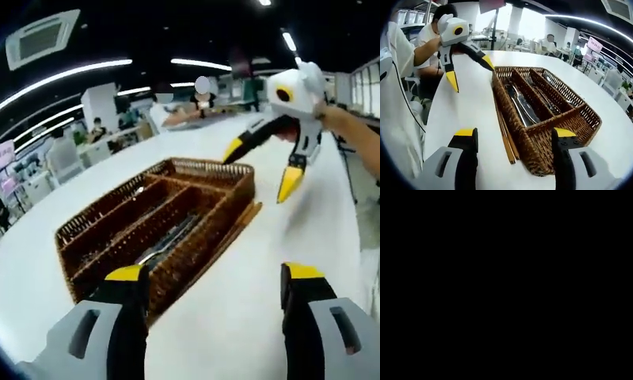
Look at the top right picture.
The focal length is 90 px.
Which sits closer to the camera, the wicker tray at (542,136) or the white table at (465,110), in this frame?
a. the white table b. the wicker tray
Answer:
b
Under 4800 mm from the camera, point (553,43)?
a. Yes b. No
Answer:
a
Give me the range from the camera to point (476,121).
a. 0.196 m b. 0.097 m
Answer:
a
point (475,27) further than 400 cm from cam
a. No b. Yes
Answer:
a
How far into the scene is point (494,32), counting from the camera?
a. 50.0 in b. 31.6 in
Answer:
b
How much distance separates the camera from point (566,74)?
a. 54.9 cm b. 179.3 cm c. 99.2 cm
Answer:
a
